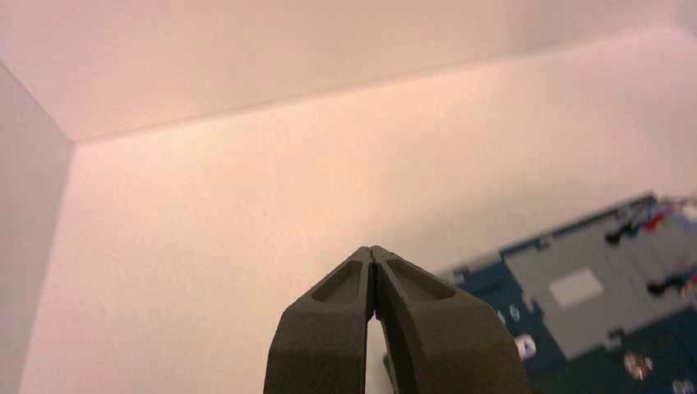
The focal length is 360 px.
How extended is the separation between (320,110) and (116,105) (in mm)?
310

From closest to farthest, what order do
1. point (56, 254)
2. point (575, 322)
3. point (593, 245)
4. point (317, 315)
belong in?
point (317, 315)
point (575, 322)
point (593, 245)
point (56, 254)

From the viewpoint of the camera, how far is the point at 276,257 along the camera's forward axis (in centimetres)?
44.9

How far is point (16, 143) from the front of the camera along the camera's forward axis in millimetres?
453

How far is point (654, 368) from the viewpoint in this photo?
0.965 ft

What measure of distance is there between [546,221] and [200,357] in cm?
45.4

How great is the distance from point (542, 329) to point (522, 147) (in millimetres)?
308

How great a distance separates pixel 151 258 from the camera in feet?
1.486

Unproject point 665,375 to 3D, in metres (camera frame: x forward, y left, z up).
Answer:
(0.291, -0.262, -0.145)

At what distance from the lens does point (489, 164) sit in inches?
20.38

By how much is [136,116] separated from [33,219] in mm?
202

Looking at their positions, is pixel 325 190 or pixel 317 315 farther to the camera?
pixel 325 190

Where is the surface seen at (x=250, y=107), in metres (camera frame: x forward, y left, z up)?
(0.597, 0.163, 0.157)

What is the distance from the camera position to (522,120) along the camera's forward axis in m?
0.563

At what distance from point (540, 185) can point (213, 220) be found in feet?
1.490

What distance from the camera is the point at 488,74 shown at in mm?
622

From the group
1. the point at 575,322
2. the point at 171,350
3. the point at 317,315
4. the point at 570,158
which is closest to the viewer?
the point at 317,315

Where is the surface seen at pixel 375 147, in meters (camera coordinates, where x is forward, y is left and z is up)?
(0.540, -0.042, 0.080)

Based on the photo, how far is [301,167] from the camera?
525mm

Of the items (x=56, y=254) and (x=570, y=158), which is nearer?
(x=56, y=254)

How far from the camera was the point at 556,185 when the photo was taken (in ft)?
1.624

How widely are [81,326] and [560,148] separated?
2.226 feet

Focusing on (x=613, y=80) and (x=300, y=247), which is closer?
(x=300, y=247)
